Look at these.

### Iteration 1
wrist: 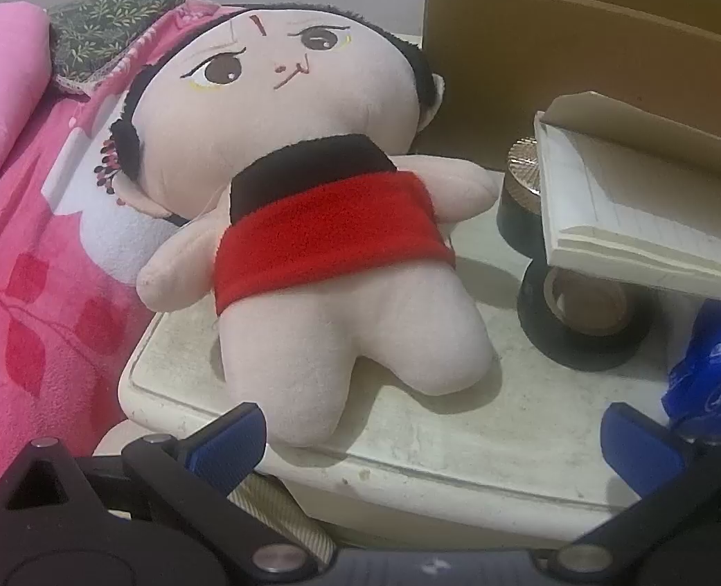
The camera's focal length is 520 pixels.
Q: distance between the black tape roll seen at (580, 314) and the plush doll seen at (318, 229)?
4.8 inches
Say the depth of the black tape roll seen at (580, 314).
8.5 inches
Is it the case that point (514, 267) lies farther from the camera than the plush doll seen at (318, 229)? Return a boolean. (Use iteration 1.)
true

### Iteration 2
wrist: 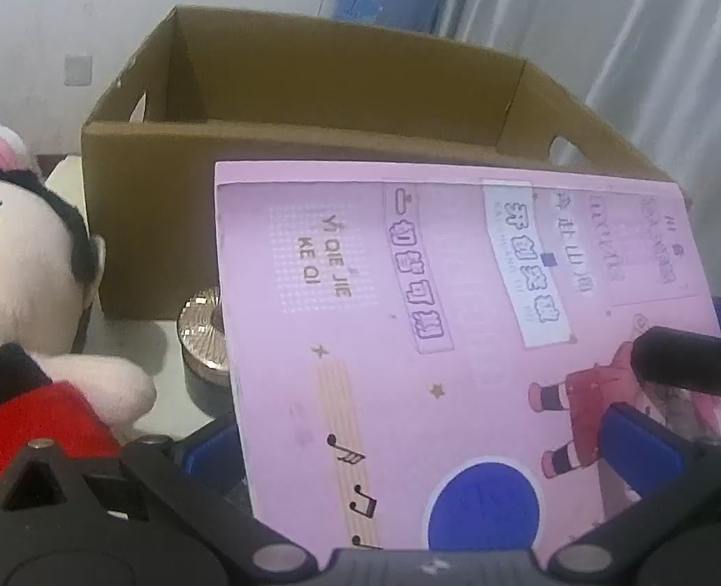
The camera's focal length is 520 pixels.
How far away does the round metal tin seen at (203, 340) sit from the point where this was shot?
8.1 inches
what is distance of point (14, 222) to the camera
6.1 inches
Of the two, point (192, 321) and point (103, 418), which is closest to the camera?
point (103, 418)

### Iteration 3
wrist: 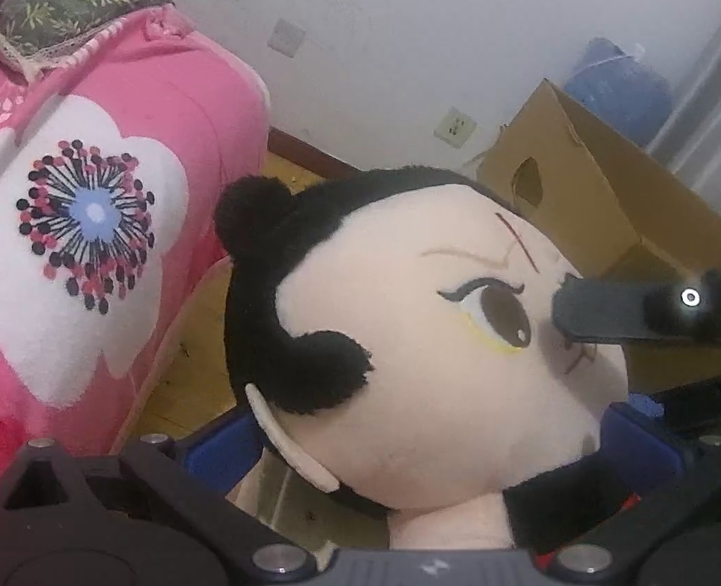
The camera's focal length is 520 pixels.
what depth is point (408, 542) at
5.6 inches
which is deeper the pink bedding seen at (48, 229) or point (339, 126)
point (339, 126)
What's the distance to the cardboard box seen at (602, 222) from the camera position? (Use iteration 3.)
9.6 inches
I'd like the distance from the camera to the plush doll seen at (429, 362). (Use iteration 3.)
5.2 inches
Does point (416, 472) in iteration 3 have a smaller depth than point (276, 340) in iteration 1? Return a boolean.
true
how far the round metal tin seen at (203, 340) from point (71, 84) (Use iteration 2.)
52.0 inches
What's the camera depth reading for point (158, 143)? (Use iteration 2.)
7.6 inches
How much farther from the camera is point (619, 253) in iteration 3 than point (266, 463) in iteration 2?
4.0 inches
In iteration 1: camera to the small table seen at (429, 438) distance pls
8.0 inches
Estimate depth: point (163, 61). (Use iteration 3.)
18.6 inches
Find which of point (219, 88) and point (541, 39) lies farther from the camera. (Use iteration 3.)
point (541, 39)
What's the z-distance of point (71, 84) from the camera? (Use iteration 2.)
45.2 inches
